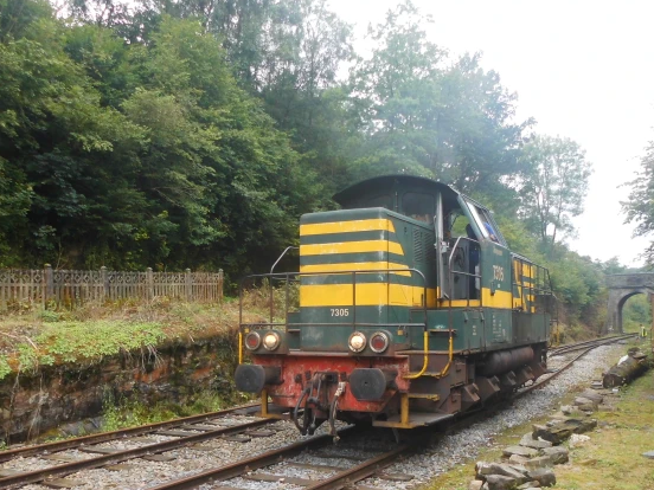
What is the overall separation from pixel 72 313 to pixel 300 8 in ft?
72.6

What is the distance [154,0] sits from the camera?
989 inches

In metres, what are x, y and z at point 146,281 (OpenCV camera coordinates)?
(-3.95, 0.81, 12.60)

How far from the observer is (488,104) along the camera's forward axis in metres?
29.8

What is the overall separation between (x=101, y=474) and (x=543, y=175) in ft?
170

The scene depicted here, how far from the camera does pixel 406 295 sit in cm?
768

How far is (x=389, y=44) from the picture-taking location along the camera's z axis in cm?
2696

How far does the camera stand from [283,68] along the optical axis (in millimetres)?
27274

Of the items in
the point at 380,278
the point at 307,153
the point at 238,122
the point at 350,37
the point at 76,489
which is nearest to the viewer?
the point at 76,489

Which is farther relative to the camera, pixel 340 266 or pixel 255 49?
pixel 255 49

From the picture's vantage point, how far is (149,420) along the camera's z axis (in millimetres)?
9752

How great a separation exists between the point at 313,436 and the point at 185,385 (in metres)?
4.07

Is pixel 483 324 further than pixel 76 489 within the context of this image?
Yes

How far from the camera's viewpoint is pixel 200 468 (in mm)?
6421

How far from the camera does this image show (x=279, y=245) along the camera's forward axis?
20.6 meters

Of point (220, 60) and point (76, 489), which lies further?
point (220, 60)

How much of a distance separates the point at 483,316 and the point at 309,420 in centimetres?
299

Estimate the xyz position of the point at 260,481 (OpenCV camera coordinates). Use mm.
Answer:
(-715, 2528, 5946)

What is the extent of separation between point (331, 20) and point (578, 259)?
3641 cm

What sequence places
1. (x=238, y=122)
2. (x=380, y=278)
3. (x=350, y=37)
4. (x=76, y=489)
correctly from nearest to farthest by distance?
1. (x=76, y=489)
2. (x=380, y=278)
3. (x=238, y=122)
4. (x=350, y=37)

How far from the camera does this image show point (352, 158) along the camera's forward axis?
24.6 meters

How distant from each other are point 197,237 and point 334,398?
1168 centimetres

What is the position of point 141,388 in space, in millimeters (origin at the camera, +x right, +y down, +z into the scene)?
(-3288, 2567, 10107)
